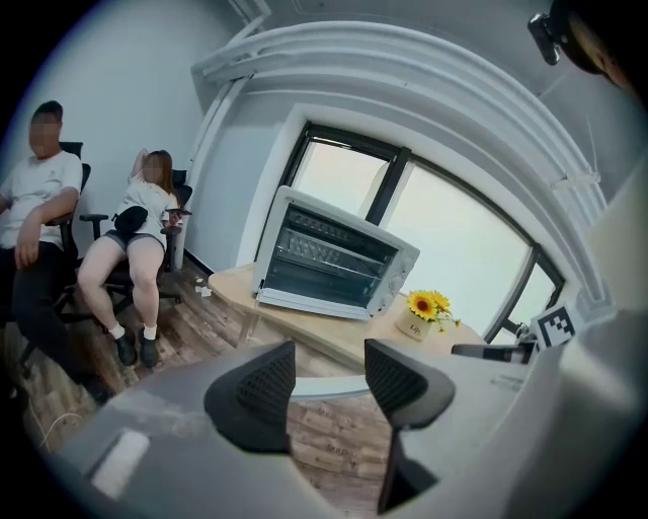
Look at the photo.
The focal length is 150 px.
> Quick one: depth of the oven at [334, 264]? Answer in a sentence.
It's 390 millimetres away.
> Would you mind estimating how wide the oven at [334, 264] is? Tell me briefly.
255 millimetres, roughly.
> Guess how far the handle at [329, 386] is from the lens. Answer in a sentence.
It's 212 millimetres away.
